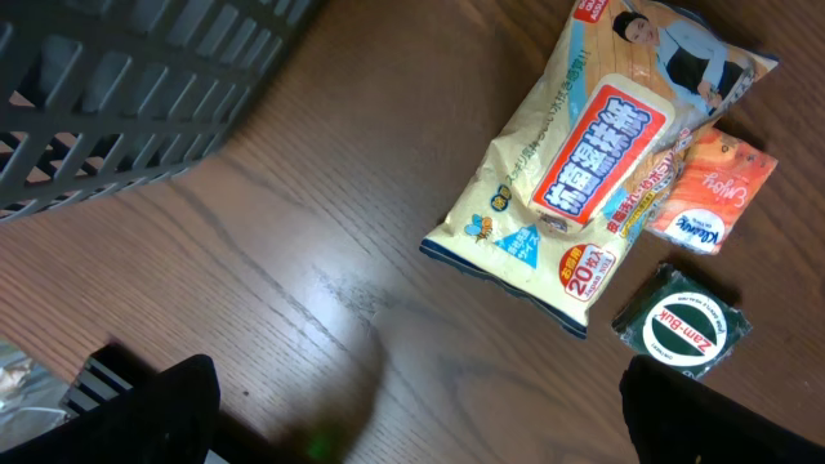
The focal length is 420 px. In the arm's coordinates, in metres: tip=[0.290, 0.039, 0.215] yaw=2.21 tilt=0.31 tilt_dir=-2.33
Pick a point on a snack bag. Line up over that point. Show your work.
Snack bag: at (642, 77)
Going straight down, the gripper lands at: (429, 240)
Gap right in the image ~ 0.121 m
Gap up in the image ~ 0.102 m
Image right, in the arm's axes = (cos(yaw), sin(yaw)) = (cos(2.21), sin(2.21)) = (-0.597, 0.803)
Image up, in the arm's axes = (-sin(yaw), cos(yaw)) = (-0.803, -0.597)
Move = gap right * image right + gap up * image up = 0.121 * (-0.597, 0.803) + 0.102 * (-0.803, -0.597) = (-0.154, 0.036) m
New position = tip + move = (0.290, 0.039) + (-0.154, 0.036) = (0.136, 0.075) m
Length of the move = sqrt((-0.154)**2 + 0.036**2) = 0.158 m
Already lined up (within 0.02 m)? 0.158 >= 0.02, so no
